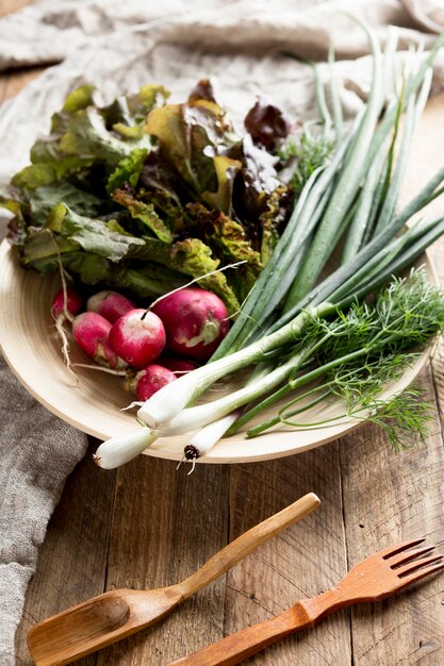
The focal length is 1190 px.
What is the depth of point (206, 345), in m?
0.786
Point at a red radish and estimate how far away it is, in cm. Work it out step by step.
Location: (193, 321)
Edges: (169, 294), (215, 349)
Span in the image = √((215 - 169)² + (349 - 294)²) = 72 px
True span ≈ 4.7 cm
Distance from the camera = focal length · true span / span in the image = 1190 · 4.7 / 72 = 77.7 cm
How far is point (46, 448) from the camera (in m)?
0.770
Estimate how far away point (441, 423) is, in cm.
80.6
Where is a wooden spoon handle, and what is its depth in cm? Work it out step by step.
Location: (248, 544)
Edges: (181, 590), (316, 496)
Span in the image = √((316 - 181)² + (590 - 496)²) = 165 px
True span ≈ 9.5 cm
Distance from the camera = focal length · true span / span in the image = 1190 · 9.5 / 165 = 68.5 cm
